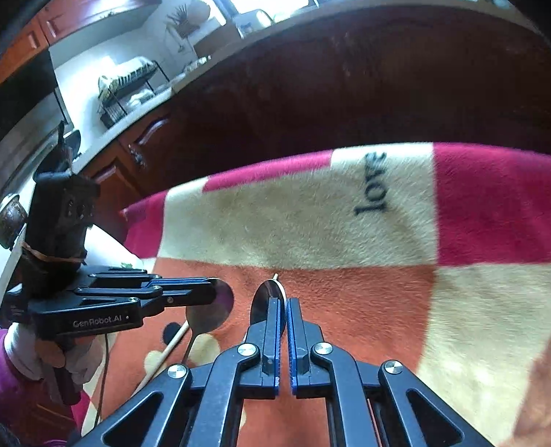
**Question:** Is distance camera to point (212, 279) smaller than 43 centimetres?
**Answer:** Yes

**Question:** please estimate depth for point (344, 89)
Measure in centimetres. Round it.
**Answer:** It's 66 centimetres away.

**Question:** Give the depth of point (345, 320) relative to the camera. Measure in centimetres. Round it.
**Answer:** About 14 centimetres from the camera.

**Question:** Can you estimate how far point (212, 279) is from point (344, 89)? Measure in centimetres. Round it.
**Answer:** 77 centimetres or so.

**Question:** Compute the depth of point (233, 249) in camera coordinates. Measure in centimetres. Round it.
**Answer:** Estimated at 23 centimetres.

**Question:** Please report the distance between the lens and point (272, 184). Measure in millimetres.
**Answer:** 209 millimetres, roughly.

